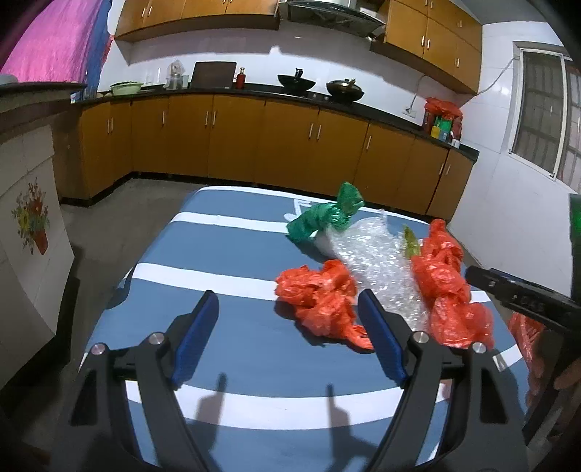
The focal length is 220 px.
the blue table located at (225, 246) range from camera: 29 centimeters
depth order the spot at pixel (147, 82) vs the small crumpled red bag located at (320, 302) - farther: The spot at pixel (147, 82)
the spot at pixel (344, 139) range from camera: 147 centimeters
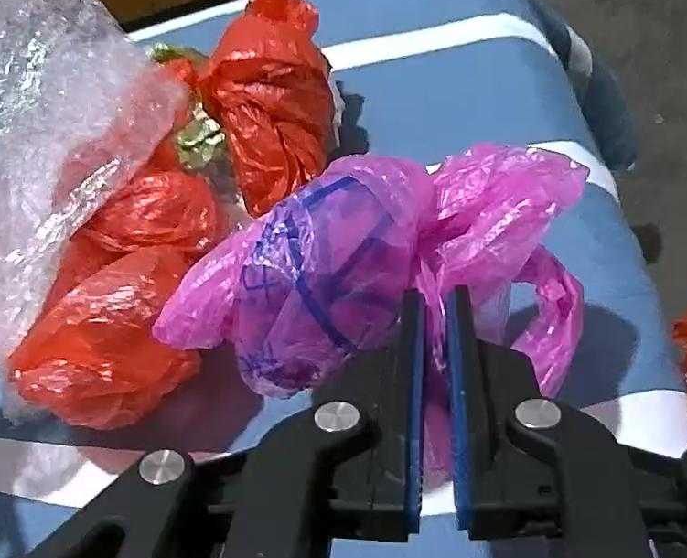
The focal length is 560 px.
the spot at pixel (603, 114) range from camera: 55 centimeters
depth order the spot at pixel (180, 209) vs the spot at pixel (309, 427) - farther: The spot at pixel (180, 209)
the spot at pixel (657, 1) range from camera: 109 centimeters
